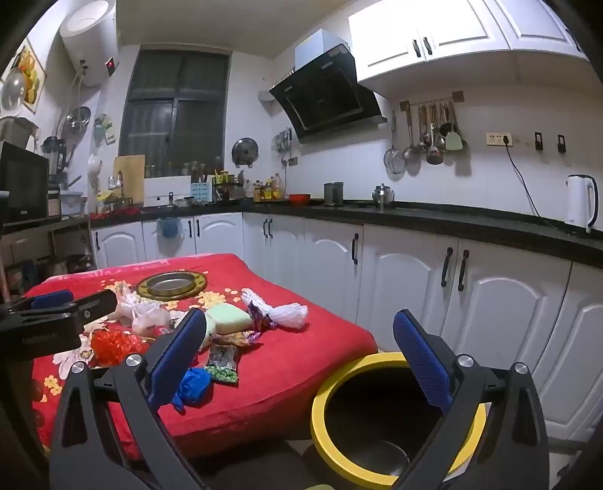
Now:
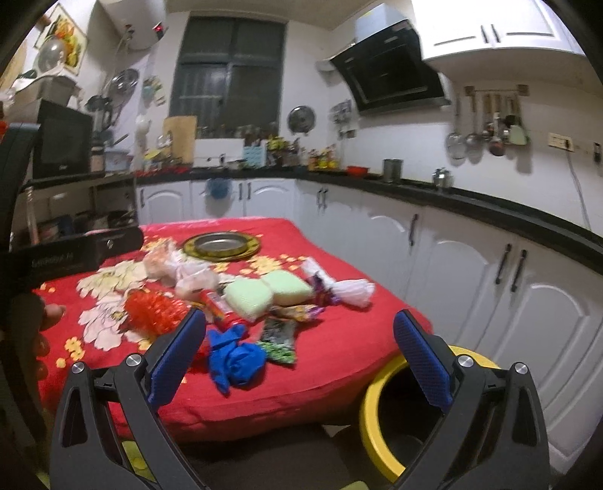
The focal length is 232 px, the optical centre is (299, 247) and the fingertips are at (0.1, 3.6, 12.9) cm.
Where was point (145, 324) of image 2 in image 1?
[109, 359]
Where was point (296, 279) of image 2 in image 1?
[236, 310]
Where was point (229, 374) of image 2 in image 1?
[181, 395]
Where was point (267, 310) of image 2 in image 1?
[210, 339]
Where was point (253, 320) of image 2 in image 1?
[201, 349]
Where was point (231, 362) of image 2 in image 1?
[182, 383]
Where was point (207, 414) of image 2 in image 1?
[169, 430]
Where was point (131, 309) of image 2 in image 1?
[96, 347]
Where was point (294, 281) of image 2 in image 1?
[235, 311]
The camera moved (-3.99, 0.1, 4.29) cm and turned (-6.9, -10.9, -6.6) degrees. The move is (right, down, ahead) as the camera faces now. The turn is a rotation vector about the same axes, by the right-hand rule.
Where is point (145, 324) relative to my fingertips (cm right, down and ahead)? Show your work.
In image 1: (109, 359)
Lens distortion: too large to triangulate
Depth ≈ 22.9 cm
Right of the camera ≈ -19.2 cm
Down from the camera ≈ 9.5 cm
From the fingertips = (right, down, depth) − fingertips = (-19.2, 9.5, 22.9) − (0.1, 3.6, 12.9) = (-19.3, 5.9, 10.0) cm
If I closed now, would that point be between the fingertips? no
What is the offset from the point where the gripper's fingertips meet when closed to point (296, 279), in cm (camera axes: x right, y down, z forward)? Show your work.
In image 1: (236, 310)
Lens distortion: too large to triangulate
Depth ≈ 37.7 cm
Right of the camera ≈ -0.6 cm
Down from the camera ≈ 5.3 cm
From the fingertips = (right, down, depth) − fingertips = (-0.6, 5.3, 37.7) − (0.1, 3.6, 12.9) = (-0.7, 1.7, 24.8) cm
If I closed now, would that point be between the fingertips? no
